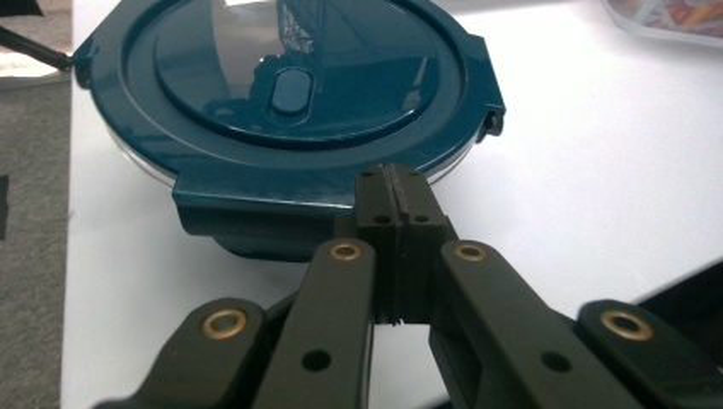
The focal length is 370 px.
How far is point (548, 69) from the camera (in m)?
0.28
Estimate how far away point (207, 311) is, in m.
0.06
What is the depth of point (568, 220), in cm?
19.5
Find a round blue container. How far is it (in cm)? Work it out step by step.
Location: (290, 91)
Endpoints: (111, 129), (500, 129)
Apparent span = 500 - 111 = 389 px
Real span ≈ 14.6 cm
Distance from the camera = focal length * real span / apparent span = 370 * 14.6 / 389 = 13.9 cm
